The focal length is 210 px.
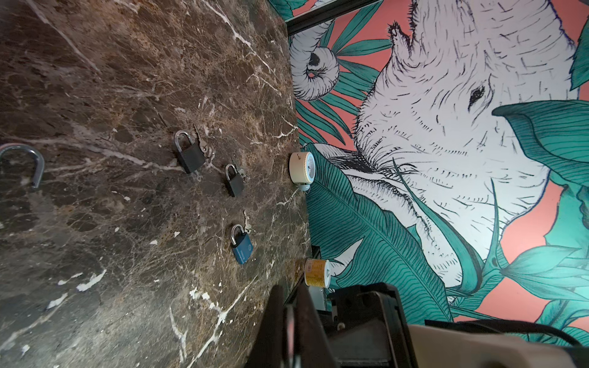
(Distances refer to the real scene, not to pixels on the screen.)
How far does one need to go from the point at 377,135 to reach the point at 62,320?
0.699 meters

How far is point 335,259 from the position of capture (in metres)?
0.749

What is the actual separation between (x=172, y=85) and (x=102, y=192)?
0.147 metres

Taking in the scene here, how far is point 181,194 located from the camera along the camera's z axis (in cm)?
26.9

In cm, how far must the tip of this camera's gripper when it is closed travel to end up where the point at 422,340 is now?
9.7

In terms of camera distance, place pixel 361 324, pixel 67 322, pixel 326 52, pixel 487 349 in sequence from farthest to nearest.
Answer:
pixel 326 52, pixel 67 322, pixel 361 324, pixel 487 349

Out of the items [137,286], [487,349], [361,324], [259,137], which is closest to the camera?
[487,349]

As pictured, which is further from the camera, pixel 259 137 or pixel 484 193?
pixel 484 193

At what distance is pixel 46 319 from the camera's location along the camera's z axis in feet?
0.516

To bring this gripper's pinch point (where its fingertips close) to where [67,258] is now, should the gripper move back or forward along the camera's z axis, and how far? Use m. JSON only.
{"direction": "forward", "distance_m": 0.076}

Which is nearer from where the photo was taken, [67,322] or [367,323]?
[367,323]

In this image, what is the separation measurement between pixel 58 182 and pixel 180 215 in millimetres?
117

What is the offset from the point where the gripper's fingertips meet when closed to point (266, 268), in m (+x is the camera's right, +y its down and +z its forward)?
(-0.046, 0.129, 0.344)

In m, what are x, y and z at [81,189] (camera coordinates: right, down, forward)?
(-0.181, 0.010, 0.181)

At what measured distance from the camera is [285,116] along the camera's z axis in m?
0.581

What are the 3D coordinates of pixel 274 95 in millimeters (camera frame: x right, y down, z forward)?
(-36, -196, 531)

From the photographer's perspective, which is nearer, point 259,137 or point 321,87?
point 259,137

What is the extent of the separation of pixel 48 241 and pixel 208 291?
18.7cm

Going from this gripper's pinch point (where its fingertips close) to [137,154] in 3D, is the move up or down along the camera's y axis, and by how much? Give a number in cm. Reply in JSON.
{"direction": "up", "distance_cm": 7.4}

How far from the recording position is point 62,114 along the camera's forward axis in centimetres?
17.3

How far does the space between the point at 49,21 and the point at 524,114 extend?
2.737 feet

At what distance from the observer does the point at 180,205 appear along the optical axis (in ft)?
0.875

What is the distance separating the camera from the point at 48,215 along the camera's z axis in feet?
0.531

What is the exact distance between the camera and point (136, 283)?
21.5 cm

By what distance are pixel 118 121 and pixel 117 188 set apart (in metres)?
0.063

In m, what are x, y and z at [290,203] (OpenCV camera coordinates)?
(0.007, 0.068, 0.573)

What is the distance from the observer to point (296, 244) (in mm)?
589
